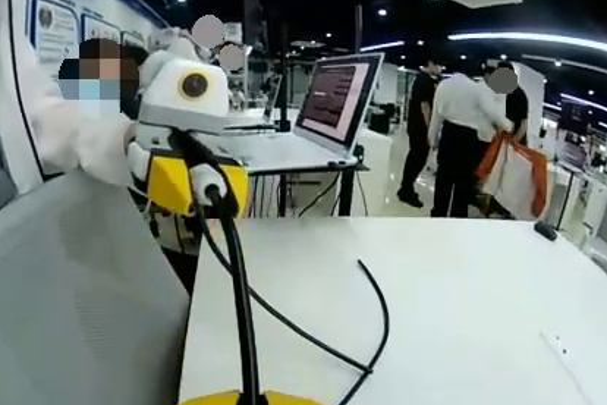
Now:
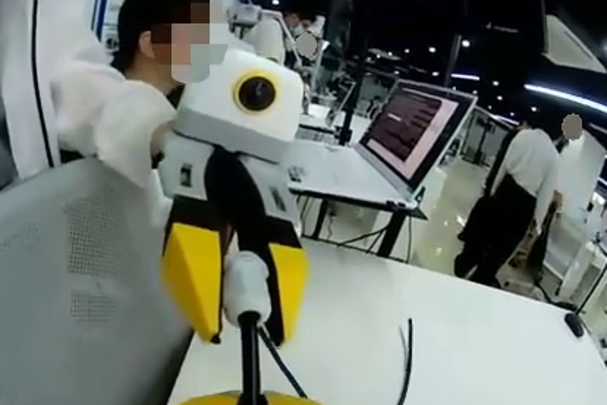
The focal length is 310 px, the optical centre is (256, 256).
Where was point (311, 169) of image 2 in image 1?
[257, 155]
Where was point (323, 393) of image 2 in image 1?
[314, 331]
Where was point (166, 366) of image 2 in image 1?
[170, 342]
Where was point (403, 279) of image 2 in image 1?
[365, 228]
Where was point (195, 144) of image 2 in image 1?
[157, 128]
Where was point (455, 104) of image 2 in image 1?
[366, 65]
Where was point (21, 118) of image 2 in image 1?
[12, 148]
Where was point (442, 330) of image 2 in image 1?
[411, 261]
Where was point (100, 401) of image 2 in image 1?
[118, 379]
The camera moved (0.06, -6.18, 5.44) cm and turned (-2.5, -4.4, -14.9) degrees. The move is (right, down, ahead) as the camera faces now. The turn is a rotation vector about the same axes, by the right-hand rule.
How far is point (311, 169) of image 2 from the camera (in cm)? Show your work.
Same point in image 1: (257, 155)
Lens distortion: small
Without the rotation = (257, 155) rotated by (2.5, 4.4, 14.9) degrees = (309, 146)
Parallax in y = 146 - 169 = -23 px
Pixels from centre = 146 - 256 = -110 px
Depth = (focal length · move down - pixels from centre · move ahead) / parallax = (310 · (-6.18) - (-110) · 5.44) / (-23) = (-1915.8 - (-598.4)) / (-23) = -1317.4 / (-23) = 57.3 cm
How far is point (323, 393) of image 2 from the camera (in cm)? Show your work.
Same point in image 1: (314, 331)
Lens distortion: too large to triangulate
Depth by eye ≈ 33.9 cm
